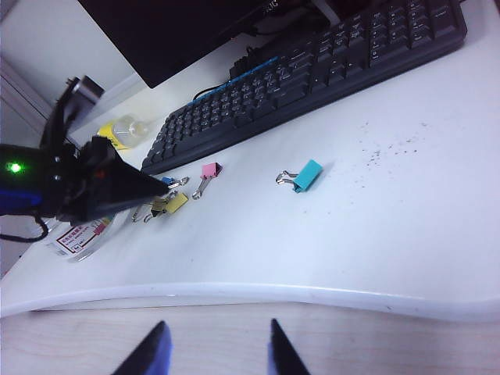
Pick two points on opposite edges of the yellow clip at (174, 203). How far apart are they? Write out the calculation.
Physical size ≈ 2.7 cm
Opposite edges: (166, 210), (184, 195)
Size in pixels = √((184 - 166)² + (210 - 195)²) = 23 px
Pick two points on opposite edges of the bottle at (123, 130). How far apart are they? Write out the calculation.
Physical size ≈ 6.8 cm
Opposite edges: (111, 121), (139, 142)
Size in pixels = √((139 - 111)² + (142 - 121)²) = 35 px
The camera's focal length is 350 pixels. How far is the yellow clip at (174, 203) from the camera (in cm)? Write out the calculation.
Distance = focal length · physical size / size in pixels = 350 · 2.7 / 23 = 41.1 cm
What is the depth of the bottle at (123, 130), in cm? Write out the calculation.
Distance = focal length · physical size / size in pixels = 350 · 6.8 / 35 = 68.0 cm
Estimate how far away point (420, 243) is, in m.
0.195
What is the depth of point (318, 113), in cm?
37.5
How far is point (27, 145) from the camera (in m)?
0.904
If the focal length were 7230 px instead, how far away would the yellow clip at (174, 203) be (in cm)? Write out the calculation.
Distance = focal length · physical size / size in pixels = 7230 · 2.7 / 23 = 848.7 cm
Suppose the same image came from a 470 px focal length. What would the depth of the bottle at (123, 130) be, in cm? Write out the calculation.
Distance = focal length · physical size / size in pixels = 470 · 6.8 / 35 = 91.3 cm
